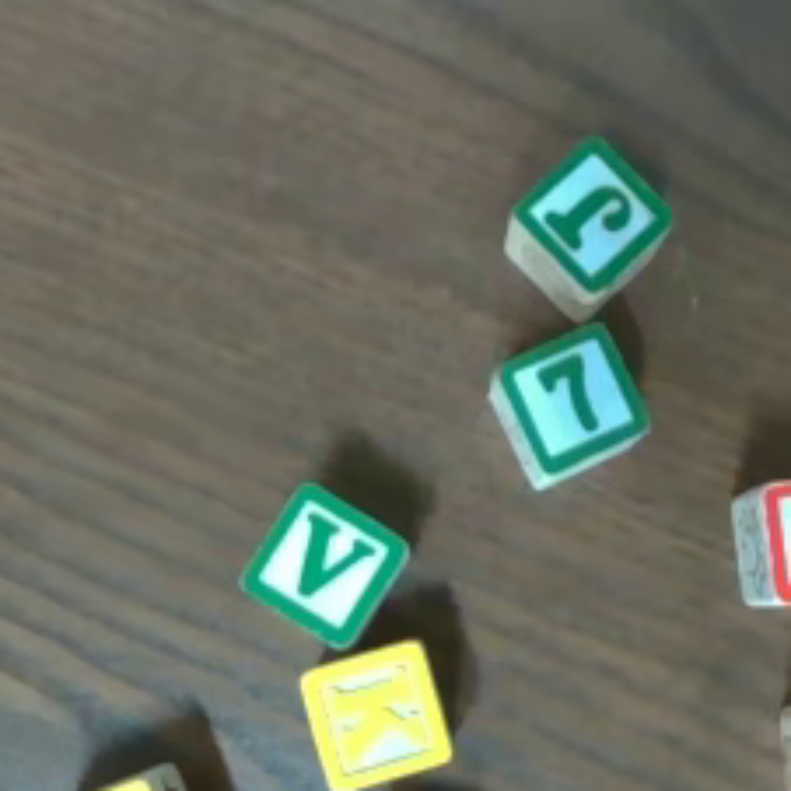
Would pushing the yellow cube @ [369, 691] to the right, as seen from the camera, move it toward the green-topped cube @ [561, 390]? Answer: yes
If you crop this photo a little at a time from the top edge, which of the green cube @ [330, 561] or the yellow cube @ [369, 691] gets cut off first? Answer: the green cube
If the camera turned away from the green-topped cube @ [561, 390] by mistake, from which edge of the view would the green-topped cube @ [561, 390] leave, right or left? Answer: right
